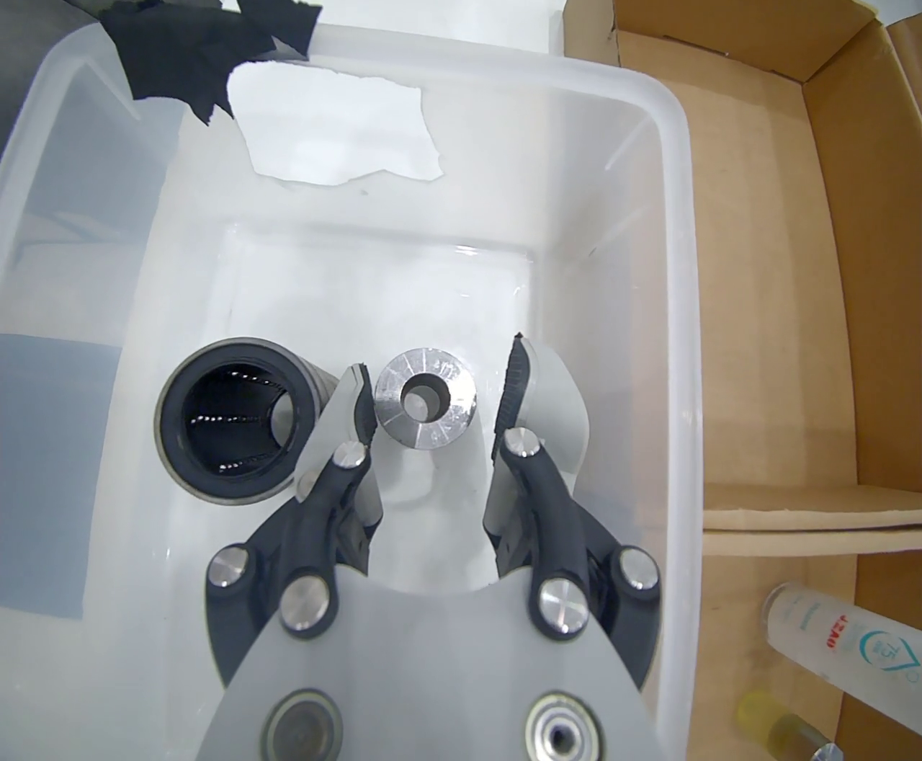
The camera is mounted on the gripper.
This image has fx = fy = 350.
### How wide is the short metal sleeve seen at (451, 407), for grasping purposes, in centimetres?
Somewhere near 3.8 cm.

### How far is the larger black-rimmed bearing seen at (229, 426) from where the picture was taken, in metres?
I'd say 0.125 m.

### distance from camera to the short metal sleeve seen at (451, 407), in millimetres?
128 mm or so.

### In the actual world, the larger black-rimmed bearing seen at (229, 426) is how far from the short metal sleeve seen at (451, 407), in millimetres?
Approximately 82 mm.

